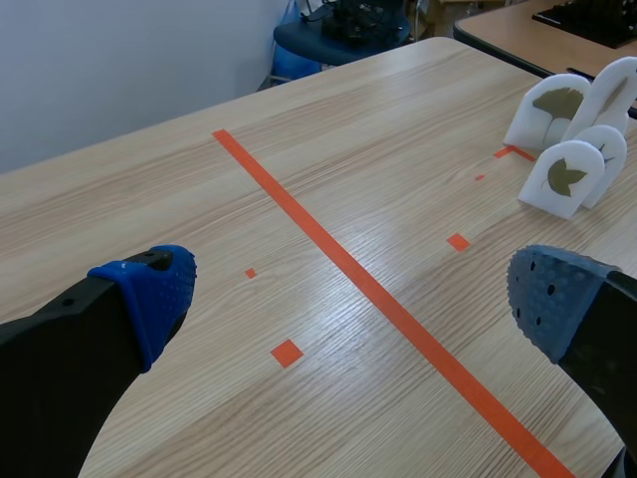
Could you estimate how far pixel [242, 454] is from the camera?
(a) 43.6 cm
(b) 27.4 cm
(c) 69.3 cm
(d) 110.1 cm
b
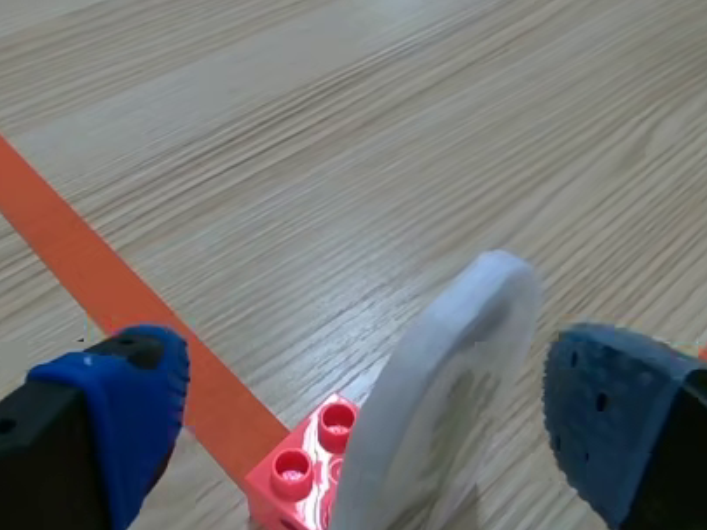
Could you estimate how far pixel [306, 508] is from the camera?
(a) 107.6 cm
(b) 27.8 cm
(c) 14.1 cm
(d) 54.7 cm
c
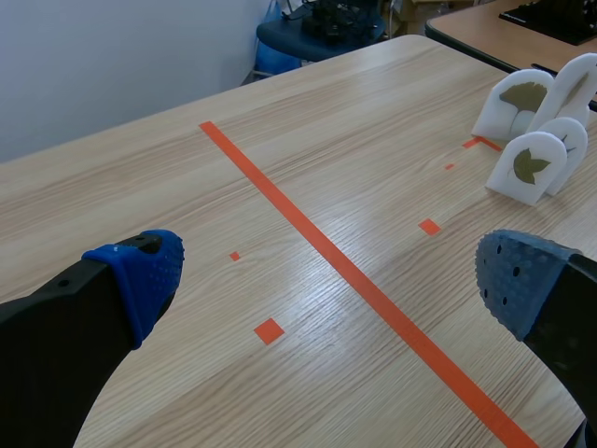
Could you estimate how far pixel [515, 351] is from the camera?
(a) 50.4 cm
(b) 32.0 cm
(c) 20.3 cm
b
